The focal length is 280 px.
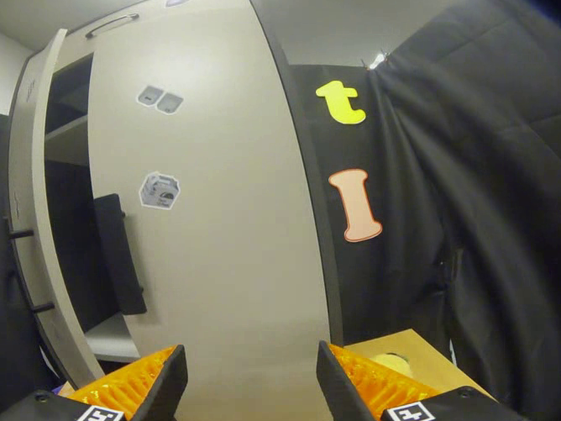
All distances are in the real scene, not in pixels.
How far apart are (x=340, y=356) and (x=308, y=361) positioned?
224 millimetres

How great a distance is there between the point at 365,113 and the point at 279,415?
1209 mm

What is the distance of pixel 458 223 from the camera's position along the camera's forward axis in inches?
31.37

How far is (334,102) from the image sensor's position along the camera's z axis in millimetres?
1075

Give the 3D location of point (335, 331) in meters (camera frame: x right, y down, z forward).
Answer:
(0.074, 0.172, 0.305)

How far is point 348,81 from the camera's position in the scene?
1116 mm

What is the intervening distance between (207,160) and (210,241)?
10.3cm

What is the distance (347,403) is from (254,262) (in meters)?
0.22

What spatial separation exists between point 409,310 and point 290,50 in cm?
143.6

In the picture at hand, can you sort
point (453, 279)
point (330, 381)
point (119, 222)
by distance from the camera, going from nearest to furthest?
point (330, 381) < point (119, 222) < point (453, 279)

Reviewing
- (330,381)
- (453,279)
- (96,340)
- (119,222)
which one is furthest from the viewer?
(453,279)

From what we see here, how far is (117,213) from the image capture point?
26.4cm

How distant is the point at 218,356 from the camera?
282 mm

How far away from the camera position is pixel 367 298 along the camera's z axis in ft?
3.10

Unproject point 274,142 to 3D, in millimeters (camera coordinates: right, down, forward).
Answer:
(-6, -88, 296)

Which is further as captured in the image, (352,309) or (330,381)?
(352,309)

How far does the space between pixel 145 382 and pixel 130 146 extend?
286 millimetres

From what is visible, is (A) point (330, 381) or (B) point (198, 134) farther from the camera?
(B) point (198, 134)

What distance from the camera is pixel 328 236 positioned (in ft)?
1.00

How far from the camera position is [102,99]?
0.27 m

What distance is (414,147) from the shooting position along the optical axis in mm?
970

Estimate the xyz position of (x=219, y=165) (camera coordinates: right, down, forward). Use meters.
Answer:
(-0.066, -0.057, 0.288)
